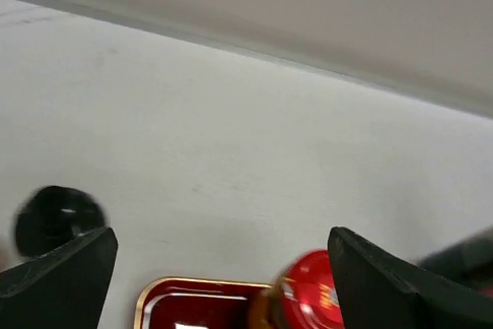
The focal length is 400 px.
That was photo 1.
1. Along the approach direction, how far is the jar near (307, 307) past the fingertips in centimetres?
1.6cm from the fingertips.
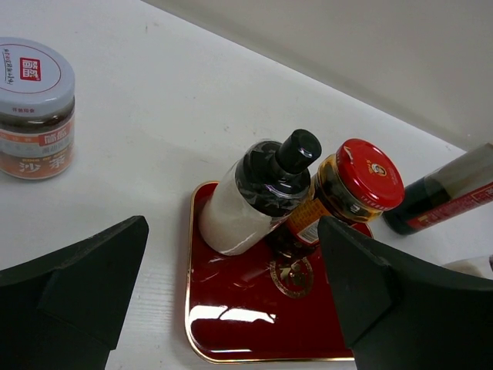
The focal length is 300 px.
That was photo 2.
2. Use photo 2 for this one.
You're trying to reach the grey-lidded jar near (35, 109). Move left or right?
The answer is left.
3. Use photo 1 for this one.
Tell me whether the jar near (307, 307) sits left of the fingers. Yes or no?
no
